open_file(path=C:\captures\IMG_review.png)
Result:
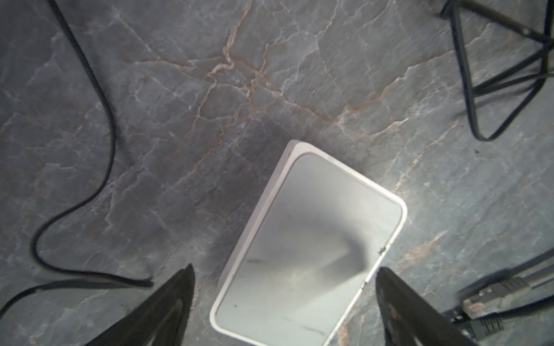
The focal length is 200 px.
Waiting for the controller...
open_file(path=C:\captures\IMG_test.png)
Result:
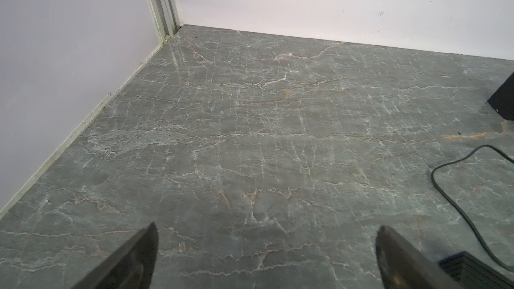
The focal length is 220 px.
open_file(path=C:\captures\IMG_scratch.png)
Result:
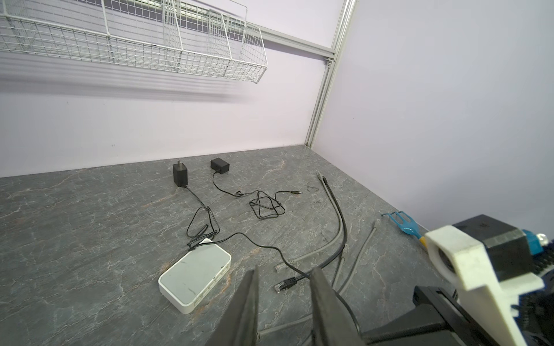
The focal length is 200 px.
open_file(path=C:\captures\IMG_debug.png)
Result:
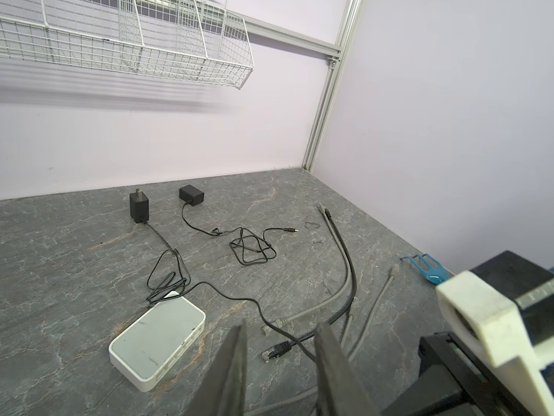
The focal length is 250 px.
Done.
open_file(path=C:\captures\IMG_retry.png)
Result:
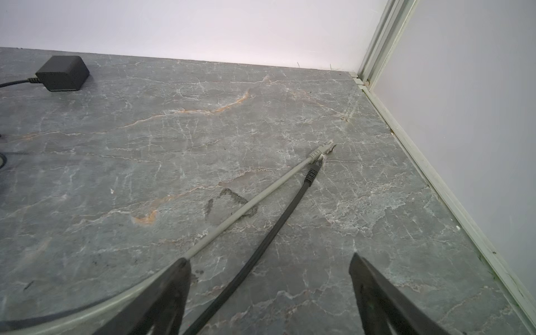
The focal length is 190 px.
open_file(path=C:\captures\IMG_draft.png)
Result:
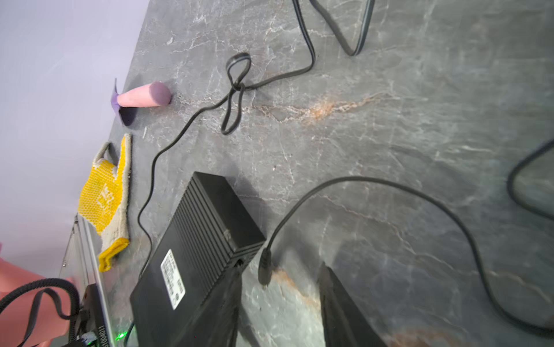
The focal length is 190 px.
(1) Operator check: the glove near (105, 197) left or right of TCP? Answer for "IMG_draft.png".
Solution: left
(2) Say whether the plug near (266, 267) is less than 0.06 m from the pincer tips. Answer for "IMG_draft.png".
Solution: yes
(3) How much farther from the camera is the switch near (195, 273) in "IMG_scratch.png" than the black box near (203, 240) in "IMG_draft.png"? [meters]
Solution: 0.199
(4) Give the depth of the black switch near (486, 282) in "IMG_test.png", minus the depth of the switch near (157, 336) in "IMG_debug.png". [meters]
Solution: -0.186
